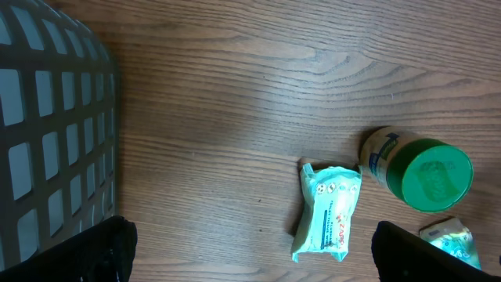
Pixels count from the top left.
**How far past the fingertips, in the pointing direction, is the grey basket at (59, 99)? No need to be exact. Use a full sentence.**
Depth-wise, along the approach, the grey basket at (59, 99) lies in front of the fingers by 7cm.

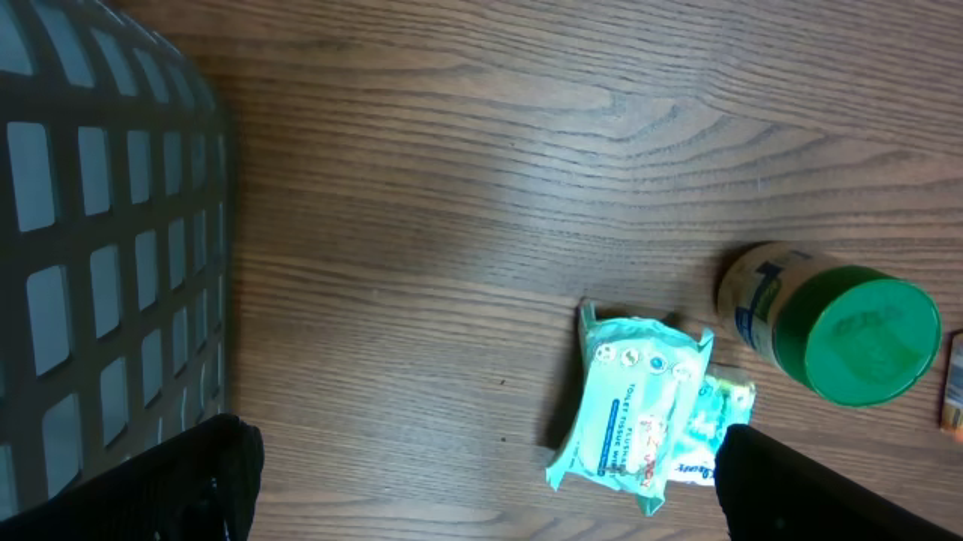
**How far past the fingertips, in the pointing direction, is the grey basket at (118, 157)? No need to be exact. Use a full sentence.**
Depth-wise, along the approach, the grey basket at (118, 157) lies in front of the fingers by 7cm.

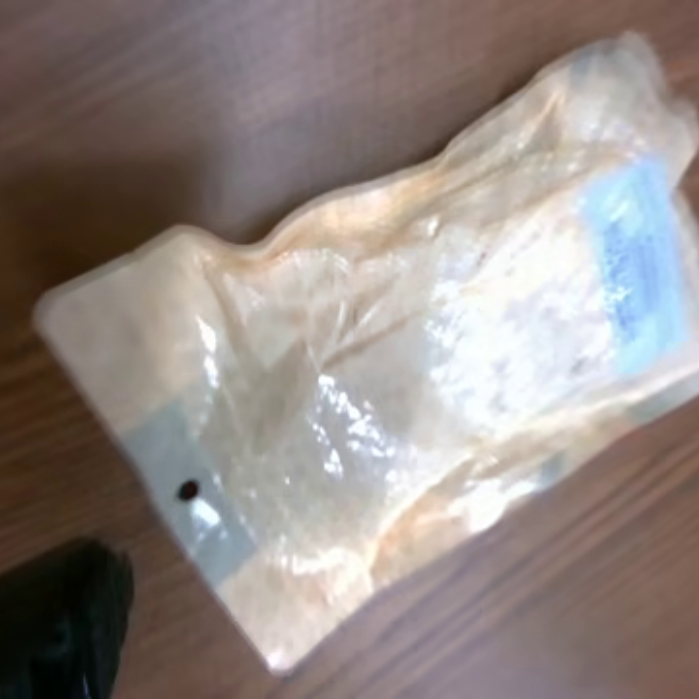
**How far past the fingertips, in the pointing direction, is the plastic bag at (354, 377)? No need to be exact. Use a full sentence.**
Depth-wise, along the approach, the plastic bag at (354, 377) lies in front of the fingers by 12cm.

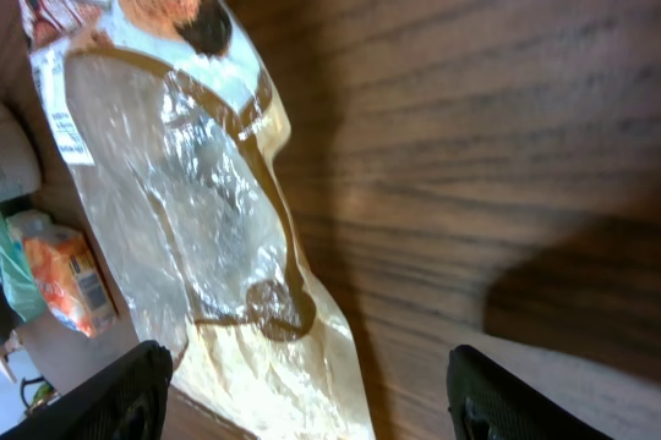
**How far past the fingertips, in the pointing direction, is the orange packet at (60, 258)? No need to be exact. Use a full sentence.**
Depth-wise, along the approach, the orange packet at (60, 258) lies in front of the fingers by 15cm.

